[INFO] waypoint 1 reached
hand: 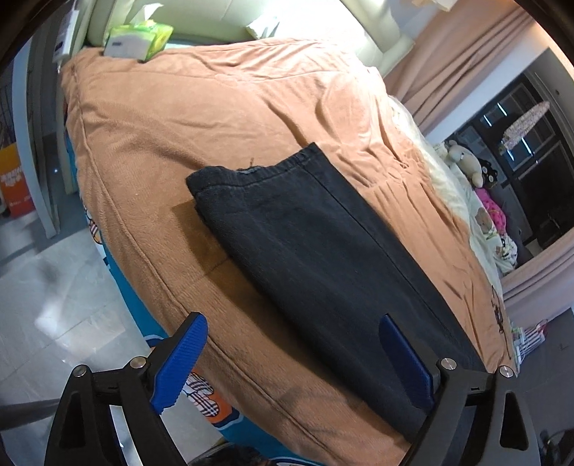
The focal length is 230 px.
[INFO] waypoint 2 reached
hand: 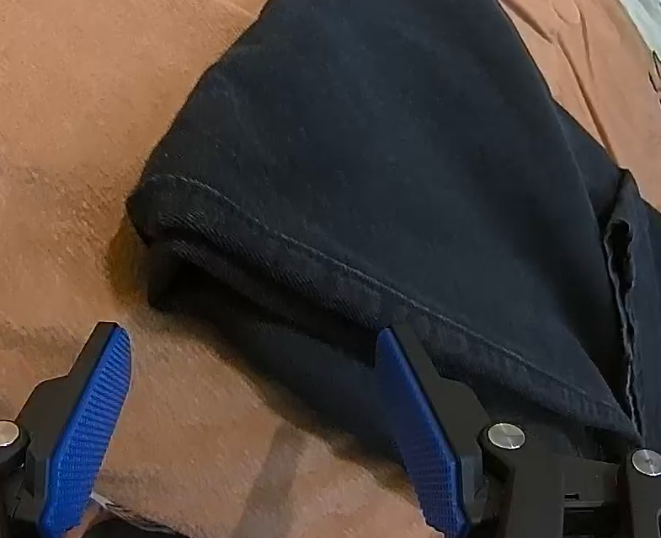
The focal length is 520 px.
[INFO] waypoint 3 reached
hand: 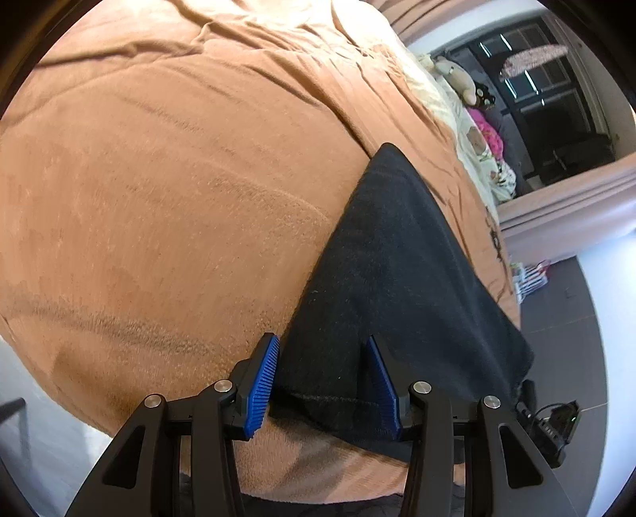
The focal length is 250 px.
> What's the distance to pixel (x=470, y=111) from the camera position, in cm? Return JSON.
{"result_cm": 111.7}
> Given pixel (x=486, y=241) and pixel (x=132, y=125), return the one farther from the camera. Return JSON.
{"result": "pixel (x=486, y=241)"}
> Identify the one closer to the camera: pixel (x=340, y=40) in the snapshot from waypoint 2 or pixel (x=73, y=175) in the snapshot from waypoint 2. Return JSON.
{"result": "pixel (x=73, y=175) in the snapshot from waypoint 2"}
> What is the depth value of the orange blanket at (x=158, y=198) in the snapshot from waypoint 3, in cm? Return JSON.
{"result_cm": 8.2}
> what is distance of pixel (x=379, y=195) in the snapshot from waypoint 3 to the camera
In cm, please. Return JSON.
{"result_cm": 17.5}
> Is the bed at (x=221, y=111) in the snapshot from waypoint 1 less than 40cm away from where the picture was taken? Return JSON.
{"result": true}
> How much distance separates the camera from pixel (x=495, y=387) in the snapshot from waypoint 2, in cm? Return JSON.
{"result_cm": 15.8}
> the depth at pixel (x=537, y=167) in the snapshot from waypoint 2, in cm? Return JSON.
{"result_cm": 20.7}
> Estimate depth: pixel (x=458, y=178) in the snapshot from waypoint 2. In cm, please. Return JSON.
{"result_cm": 18.6}
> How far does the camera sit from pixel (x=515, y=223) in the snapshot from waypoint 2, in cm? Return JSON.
{"result_cm": 20.1}
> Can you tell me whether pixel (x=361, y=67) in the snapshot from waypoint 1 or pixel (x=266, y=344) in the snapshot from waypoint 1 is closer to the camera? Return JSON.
{"result": "pixel (x=266, y=344) in the snapshot from waypoint 1"}
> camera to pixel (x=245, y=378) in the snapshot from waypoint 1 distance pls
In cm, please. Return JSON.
{"result_cm": 12.6}
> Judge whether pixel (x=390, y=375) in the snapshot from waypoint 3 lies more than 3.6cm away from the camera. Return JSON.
{"result": true}
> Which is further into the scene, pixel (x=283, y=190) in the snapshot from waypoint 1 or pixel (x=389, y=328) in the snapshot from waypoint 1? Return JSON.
{"result": "pixel (x=283, y=190) in the snapshot from waypoint 1"}
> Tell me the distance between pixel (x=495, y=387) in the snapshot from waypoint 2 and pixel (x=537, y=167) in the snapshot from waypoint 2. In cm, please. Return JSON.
{"result_cm": 9.9}
